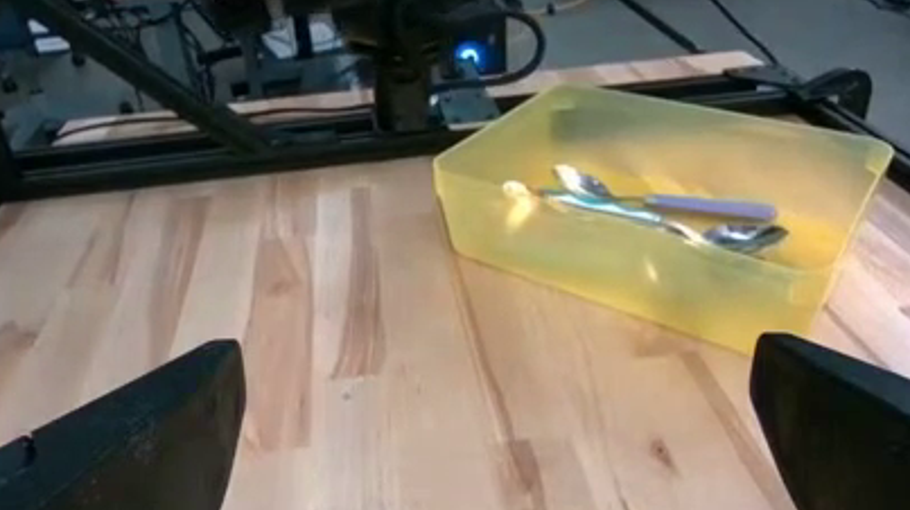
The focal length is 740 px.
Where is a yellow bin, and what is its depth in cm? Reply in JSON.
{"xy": [658, 145], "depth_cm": 58.4}
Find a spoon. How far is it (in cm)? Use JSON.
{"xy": [576, 181], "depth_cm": 56.1}
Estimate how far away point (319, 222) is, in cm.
57.2
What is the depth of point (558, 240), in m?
0.454
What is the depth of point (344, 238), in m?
0.550
